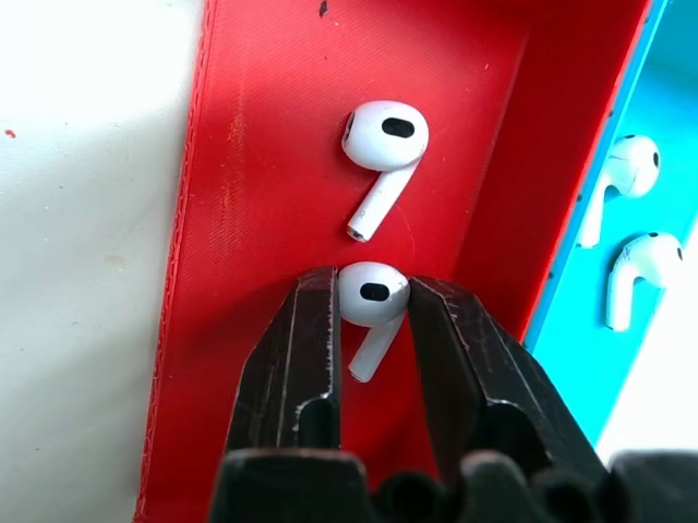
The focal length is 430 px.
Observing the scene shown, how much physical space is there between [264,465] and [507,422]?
0.116ft

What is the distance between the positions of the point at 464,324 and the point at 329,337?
0.024 meters

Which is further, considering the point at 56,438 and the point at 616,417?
the point at 616,417

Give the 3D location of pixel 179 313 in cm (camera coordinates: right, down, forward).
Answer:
(-3.9, 1.3, 10.1)

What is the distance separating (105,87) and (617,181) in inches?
4.89

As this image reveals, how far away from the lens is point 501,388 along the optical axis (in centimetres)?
6.3

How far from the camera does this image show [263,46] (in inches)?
3.47

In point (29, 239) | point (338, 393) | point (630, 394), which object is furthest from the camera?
point (630, 394)

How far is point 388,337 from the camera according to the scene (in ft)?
0.337

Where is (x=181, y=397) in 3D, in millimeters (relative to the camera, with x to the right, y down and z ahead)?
(-41, 34, 107)

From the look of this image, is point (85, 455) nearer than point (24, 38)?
No

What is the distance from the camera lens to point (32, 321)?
0.307ft

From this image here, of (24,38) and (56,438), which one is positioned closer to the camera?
(24,38)

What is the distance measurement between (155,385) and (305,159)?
6.6 centimetres

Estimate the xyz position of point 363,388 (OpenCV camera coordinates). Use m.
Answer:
(0.005, 0.035, 0.117)

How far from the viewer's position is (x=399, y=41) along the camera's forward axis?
9.5 centimetres

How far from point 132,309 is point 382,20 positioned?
0.278ft

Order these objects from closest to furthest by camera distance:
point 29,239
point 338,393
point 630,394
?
point 338,393, point 29,239, point 630,394

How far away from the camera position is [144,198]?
0.302ft

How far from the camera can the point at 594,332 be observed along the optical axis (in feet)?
0.441

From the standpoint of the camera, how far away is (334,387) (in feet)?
0.200

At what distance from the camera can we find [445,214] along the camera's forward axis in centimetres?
10.9
